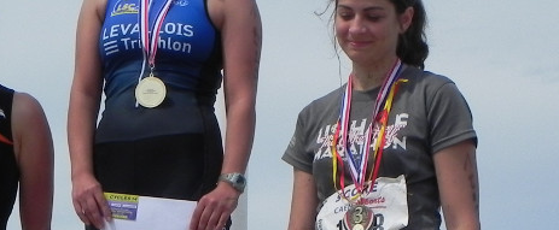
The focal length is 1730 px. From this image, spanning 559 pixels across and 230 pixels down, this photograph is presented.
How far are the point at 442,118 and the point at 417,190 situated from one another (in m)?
0.21

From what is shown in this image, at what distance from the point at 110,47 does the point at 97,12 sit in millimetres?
194

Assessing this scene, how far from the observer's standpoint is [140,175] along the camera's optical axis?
524cm

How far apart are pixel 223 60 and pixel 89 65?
1.43 feet

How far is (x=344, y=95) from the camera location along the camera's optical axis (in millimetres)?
5131

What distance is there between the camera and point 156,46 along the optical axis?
530 cm

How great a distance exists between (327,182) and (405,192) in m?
0.27

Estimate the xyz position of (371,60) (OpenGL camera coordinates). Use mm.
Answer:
(268, 159, -5095)

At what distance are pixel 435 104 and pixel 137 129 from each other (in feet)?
3.08

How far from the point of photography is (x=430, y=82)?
498 centimetres

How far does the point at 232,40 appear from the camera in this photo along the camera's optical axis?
5.35 m

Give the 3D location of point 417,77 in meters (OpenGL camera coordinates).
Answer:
(0.40, 0.11, -5.05)

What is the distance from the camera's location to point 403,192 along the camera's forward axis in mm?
4856

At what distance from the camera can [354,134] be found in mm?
4978

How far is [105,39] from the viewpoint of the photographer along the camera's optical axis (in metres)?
5.42

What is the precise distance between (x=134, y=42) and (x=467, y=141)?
113 centimetres

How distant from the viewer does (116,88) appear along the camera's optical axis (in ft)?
17.7

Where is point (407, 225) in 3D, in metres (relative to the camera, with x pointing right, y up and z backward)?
(0.35, -0.31, -4.83)
